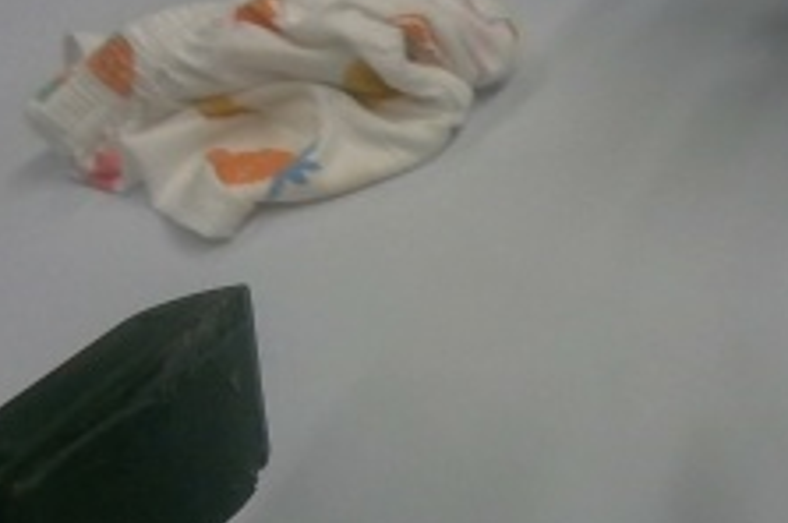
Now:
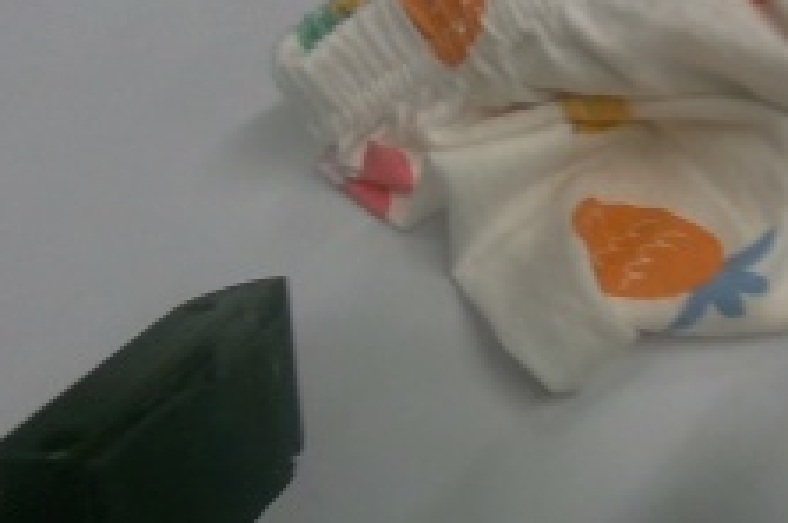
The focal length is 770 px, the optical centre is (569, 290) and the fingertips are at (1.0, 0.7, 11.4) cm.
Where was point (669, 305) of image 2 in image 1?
[263, 184]
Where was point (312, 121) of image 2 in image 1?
[56, 144]
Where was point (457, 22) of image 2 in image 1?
[123, 73]
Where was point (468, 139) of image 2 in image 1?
[144, 132]
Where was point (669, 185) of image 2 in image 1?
[270, 137]
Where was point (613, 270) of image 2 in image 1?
[231, 174]
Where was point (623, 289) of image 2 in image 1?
[237, 181]
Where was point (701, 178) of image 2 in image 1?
[286, 130]
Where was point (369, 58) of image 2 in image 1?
[80, 102]
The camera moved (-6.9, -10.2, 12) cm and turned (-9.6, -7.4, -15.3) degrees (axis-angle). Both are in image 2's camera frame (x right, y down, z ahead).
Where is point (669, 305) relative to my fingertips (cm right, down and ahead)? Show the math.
In image 1: (263, 184)
Lens distortion: small
Corrected for the turn = (263, 184) rotated by (9.6, 7.4, 15.3) degrees = (417, -9)
Disparity in y = -9 - 305 = -314 px
Pixels from centre = -9 - 290 = -299 px
Depth = (focal length * move down - pixels from centre * move ahead) / disparity = (770 * (-10.2) - (-299) * 12) / (-314) = (-7854 - (-3588)) / (-314) = -4266 / (-314) = 13.6 cm
Right of the camera = (x - centre x) * depth / focal length = (669 - 569) * 13.6 / 770 = 1.8 cm
Down from the camera = (y - centre y) * depth / focal length = (305 - 290) * 13.6 / 770 = 0.3 cm
From the fingertips = (right, down, depth) - fingertips = (1.8, 0.3, 13.6) - (1.0, 0.7, 11.4) = (0.8, -0.4, 2.2) cm
Is that point where the fingertips would close? no
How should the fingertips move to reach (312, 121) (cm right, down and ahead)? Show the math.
In image 1: (56, 144)
Lens distortion: small
Corrected for the turn = (56, 144) rotated by (9.6, 7.4, 15.3) degrees = (234, -97)
Disparity in y = -97 - 121 = -218 px
Pixels from centre = -97 - 290 = -387 px
Depth = (focal length * move down - pixels from centre * move ahead) / disparity = (770 * (-10.2) - (-387) * 12) / (-218) = (-7854 - (-4644)) / (-218) = -3210 / (-218) = 14.7 cm
Right of the camera = (x - centre x) * depth / focal length = (312 - 569) * 14.7 / 770 = -4.9 cm
Down from the camera = (y - centre y) * depth / focal length = (121 - 290) * 14.7 / 770 = -3.2 cm
From the fingertips = (right, down, depth) - fingertips = (-4.9, -3.2, 14.7) - (1.0, 0.7, 11.4) = (-5.9, -3.9, 3.3) cm
Is that point where the fingertips would close? no
